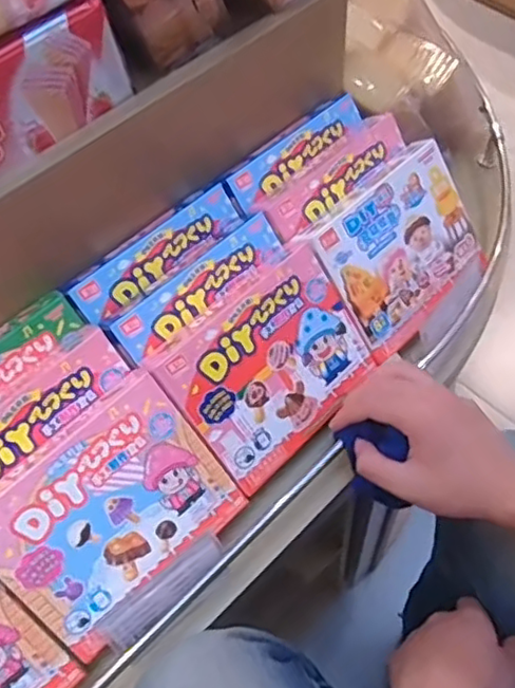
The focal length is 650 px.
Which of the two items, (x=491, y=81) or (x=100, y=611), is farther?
(x=491, y=81)

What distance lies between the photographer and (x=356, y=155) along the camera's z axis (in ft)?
1.791

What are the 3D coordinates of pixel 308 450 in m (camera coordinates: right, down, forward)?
(0.041, 0.085, 0.513)

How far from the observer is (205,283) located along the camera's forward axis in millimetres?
491

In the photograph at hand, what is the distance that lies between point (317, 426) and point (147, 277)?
17.6 cm

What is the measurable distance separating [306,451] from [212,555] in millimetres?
111

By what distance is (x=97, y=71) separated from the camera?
1.431ft

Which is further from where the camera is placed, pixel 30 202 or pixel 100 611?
pixel 30 202

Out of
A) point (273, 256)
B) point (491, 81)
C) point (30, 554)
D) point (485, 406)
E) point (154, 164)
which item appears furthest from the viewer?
point (491, 81)

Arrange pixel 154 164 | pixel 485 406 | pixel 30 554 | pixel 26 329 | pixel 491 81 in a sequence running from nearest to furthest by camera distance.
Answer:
pixel 30 554 < pixel 26 329 < pixel 154 164 < pixel 485 406 < pixel 491 81

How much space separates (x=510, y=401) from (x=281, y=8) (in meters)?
0.929

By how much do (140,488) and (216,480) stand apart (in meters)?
0.056

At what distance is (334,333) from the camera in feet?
1.671

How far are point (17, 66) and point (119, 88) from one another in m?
0.075

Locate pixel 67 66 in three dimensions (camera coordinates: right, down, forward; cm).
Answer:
(-12.2, -17.8, 42.1)

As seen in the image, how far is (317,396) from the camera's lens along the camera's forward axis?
1.662ft

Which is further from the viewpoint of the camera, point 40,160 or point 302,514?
point 302,514

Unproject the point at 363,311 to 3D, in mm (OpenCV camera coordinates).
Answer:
(86, -26, 523)

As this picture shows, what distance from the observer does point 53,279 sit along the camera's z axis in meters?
0.499

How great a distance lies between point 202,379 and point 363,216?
0.610 feet

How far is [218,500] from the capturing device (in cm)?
46.9

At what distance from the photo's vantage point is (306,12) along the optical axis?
20.99 inches

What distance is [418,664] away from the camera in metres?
0.403
